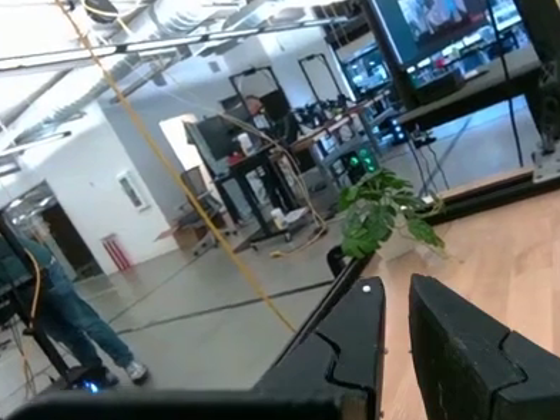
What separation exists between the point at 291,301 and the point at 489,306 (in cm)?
257.3

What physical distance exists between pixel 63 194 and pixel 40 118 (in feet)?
2.869

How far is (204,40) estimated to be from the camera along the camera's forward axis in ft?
17.042

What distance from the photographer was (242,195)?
4.426 metres

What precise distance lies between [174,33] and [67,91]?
136.2 cm

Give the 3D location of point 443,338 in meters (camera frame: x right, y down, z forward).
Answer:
(0.027, 0.022, 0.074)

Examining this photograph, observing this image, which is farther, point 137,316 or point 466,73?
point 137,316

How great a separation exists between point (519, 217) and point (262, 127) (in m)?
3.980

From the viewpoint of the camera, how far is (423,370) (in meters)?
0.088

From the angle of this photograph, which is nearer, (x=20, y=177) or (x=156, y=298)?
(x=156, y=298)

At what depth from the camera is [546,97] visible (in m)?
0.621

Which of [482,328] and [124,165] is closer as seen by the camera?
[482,328]

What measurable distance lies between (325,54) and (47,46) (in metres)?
2.753

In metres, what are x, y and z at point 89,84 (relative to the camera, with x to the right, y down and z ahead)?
(-2.067, -1.382, 5.402)

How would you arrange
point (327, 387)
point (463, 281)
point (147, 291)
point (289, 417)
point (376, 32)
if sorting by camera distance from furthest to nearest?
point (147, 291), point (376, 32), point (463, 281), point (327, 387), point (289, 417)

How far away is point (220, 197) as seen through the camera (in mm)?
4904

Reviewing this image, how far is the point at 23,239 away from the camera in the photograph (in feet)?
8.292

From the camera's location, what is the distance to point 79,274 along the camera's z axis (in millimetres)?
5750

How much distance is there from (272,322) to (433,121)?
1888 mm

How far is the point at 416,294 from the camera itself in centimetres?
9.2

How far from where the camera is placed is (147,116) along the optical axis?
5356mm

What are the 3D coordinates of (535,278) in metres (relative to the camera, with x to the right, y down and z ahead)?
(0.278, 0.075, 0.469)

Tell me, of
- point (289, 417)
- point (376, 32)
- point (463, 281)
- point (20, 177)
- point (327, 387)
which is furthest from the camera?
point (20, 177)
